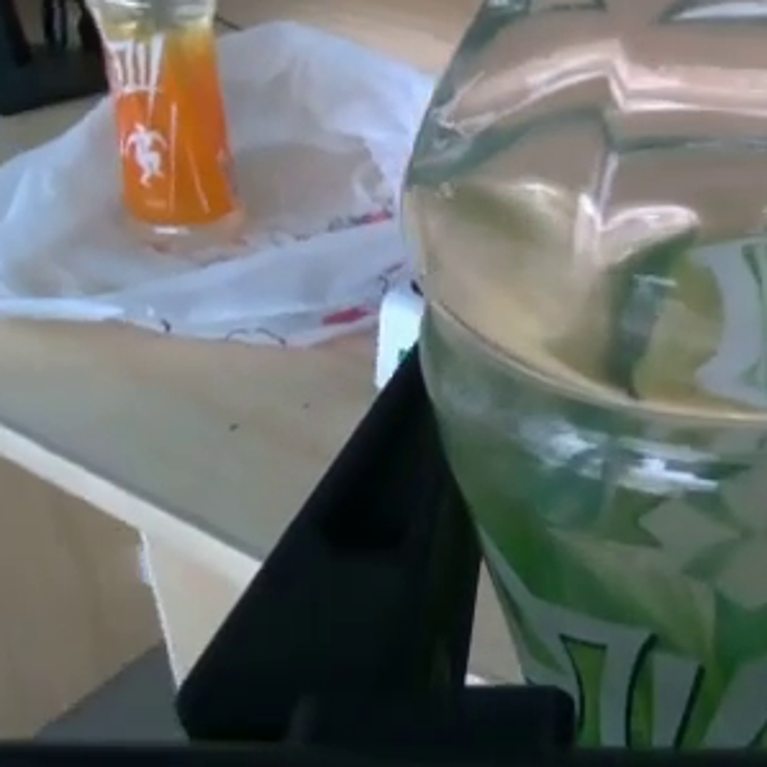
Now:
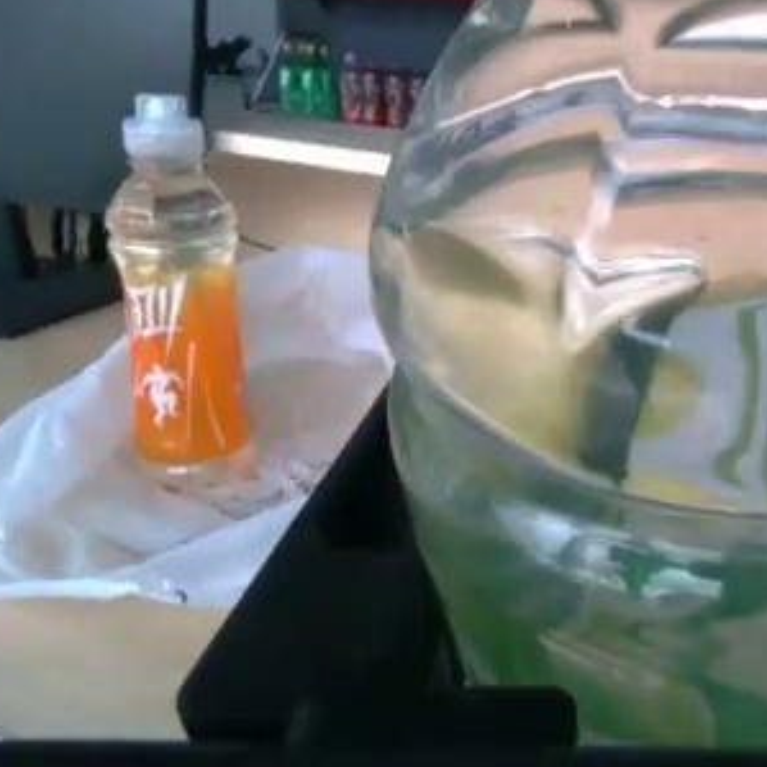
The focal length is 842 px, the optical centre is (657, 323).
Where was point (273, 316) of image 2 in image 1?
[258, 97]
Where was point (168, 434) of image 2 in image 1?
[154, 193]
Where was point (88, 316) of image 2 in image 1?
[78, 100]
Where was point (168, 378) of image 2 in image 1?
[151, 138]
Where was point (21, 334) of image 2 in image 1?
[14, 113]
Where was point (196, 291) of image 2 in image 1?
[175, 53]
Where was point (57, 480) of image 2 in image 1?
[50, 230]
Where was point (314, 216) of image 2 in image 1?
[307, 12]
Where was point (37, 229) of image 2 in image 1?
[27, 17]
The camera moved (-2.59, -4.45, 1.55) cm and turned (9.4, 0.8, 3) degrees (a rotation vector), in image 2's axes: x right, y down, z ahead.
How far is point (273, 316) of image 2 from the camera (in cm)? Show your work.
Match in image 1: (258, 97)
Lens distortion: small
With the camera's turn undone = (258, 97) rotated by (-9.4, -0.8, -3) degrees = (247, 260)
Parallax in y = 260 - 316 = -56 px
Pixels from centre = 260 - 323 = -63 px
Depth = (focal length * move down - pixels from centre * move ahead) / parallax = (842 * (-4.45) - (-63) * 1.55) / (-56) = (-3746.9 - (-97.65)) / (-56) = -3649.25 / (-56) = 65.2 cm
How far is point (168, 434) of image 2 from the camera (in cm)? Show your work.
Match in image 1: (154, 193)
Lens distortion: small
With the camera's turn undone = (154, 193) rotated by (-9.4, -0.8, -3) degrees = (140, 358)
Parallax in y = 358 - 434 = -76 px
Pixels from centre = 358 - 323 = 35 px
Depth = (focal length * move down - pixels from centre * move ahead) / parallax = (842 * (-4.45) - 35 * 1.55) / (-76) = (-3746.9 - 54.25) / (-76) = -3801.15 / (-76) = 50.0 cm
